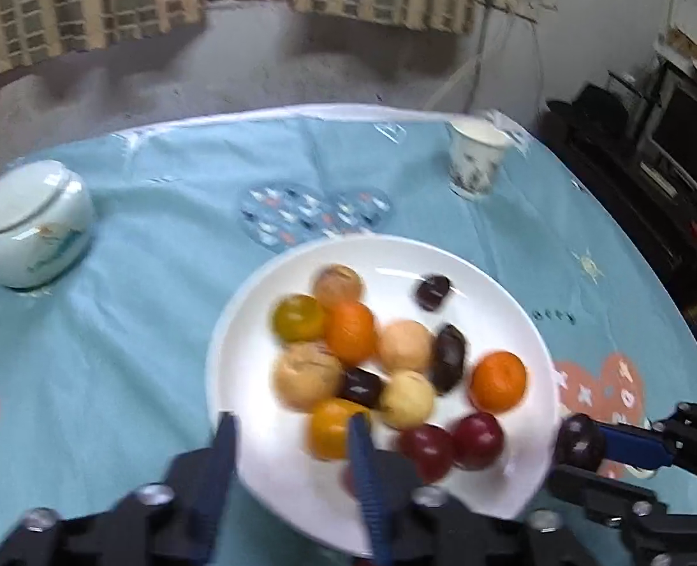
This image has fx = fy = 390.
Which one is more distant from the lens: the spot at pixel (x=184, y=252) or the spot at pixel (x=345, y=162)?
spot at pixel (x=345, y=162)

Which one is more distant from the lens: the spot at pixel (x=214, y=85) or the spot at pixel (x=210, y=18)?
spot at pixel (x=214, y=85)

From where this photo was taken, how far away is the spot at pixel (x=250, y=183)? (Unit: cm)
42.1

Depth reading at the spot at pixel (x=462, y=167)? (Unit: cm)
44.3

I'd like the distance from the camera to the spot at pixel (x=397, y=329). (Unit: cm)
27.6

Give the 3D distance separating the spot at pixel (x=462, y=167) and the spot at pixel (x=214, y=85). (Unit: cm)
74.1

